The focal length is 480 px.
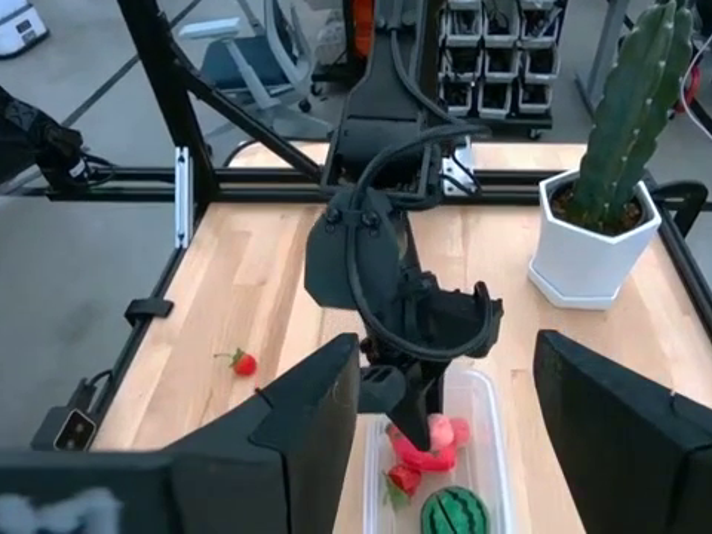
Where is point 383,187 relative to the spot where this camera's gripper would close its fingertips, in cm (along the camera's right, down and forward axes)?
(0.0, -7.8, 24.8)

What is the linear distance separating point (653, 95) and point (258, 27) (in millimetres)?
2196

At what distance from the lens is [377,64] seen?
0.374 m

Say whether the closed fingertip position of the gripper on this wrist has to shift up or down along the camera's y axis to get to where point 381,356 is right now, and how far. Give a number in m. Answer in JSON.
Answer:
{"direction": "down", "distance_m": 0.049}

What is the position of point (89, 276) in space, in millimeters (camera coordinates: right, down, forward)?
(-1012, 37, 1934)

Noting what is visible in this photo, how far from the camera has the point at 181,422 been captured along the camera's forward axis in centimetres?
55.3

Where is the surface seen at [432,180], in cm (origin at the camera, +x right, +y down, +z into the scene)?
(5.7, -6.3, 34.9)

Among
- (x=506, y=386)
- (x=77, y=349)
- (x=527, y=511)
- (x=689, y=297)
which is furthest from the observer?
(x=77, y=349)

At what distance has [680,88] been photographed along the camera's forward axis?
42.8cm

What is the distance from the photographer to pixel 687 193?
2.319 feet

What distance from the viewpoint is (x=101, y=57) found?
11.318 feet

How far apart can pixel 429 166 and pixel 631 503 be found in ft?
1.009

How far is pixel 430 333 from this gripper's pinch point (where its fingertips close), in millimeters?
259

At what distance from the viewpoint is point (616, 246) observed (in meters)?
0.510

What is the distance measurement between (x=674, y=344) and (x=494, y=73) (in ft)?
6.244

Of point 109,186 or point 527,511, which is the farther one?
point 109,186

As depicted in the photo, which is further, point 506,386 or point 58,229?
point 58,229

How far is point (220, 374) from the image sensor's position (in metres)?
0.594

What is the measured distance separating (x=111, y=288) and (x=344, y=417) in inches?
78.83

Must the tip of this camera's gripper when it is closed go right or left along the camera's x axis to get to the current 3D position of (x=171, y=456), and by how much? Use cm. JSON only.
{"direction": "left", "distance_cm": 3.4}

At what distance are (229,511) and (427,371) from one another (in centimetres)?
34.6

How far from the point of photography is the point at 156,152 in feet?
8.367

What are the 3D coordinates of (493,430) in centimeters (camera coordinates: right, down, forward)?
(14.1, 16.7, 47.9)

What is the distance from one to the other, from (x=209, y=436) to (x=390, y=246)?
0.783 feet

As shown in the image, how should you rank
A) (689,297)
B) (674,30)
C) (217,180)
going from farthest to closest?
(217,180) > (689,297) > (674,30)

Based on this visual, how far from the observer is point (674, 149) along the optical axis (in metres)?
2.282

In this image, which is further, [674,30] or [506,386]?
[506,386]
